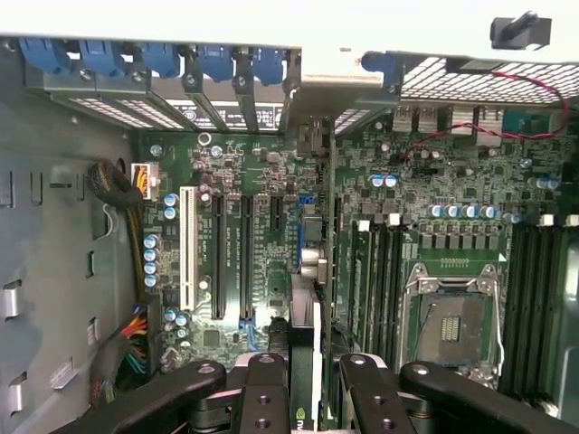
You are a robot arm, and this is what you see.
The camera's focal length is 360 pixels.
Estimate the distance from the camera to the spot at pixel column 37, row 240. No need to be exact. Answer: Approximately 15 cm.
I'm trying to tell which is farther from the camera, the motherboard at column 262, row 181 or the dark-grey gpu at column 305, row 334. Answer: The motherboard.
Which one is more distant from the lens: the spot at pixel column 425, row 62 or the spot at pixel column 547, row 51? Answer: The spot at pixel column 425, row 62.
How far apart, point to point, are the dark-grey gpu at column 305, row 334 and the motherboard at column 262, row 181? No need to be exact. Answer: Approximately 15 cm.
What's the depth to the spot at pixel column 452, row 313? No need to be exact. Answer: Approximately 27 cm.
